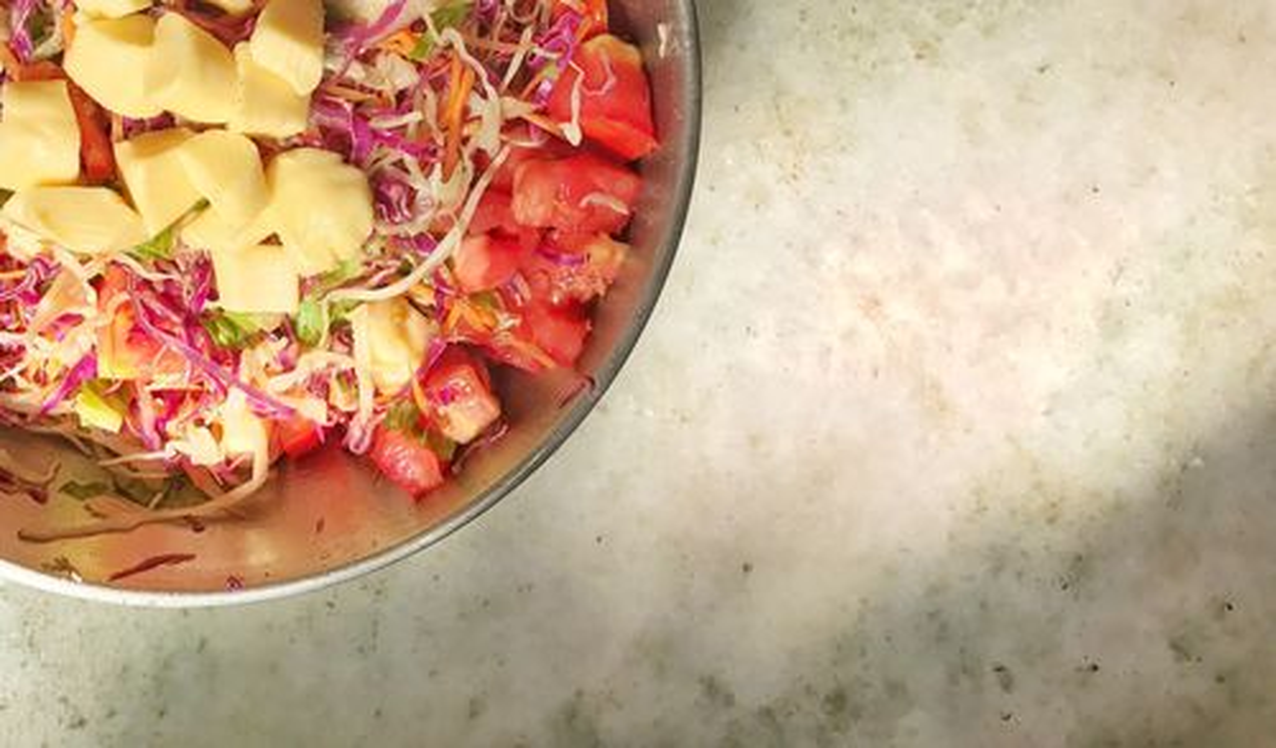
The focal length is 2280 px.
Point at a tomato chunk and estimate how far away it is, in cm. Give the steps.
Pixel: (575, 195)
Edges: (514, 195), (636, 195)
Span in the image = 636 - 514 = 122 px
Physical span: about 2.6 cm
Depth = focal length * physical span / span in the image = 2280 * 2.6 / 122 = 48.6 cm
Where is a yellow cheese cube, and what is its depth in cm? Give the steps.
Pixel: (320, 208)
Edges: (297, 149), (338, 264)
Span in the image = sqrt((338 - 297)^2 + (264 - 149)^2) = 122 px
Physical span: about 2.5 cm
Depth = focal length * physical span / span in the image = 2280 * 2.5 / 122 = 46.7 cm
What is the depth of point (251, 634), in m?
0.549
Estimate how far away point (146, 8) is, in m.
0.463
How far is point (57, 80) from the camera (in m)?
0.467
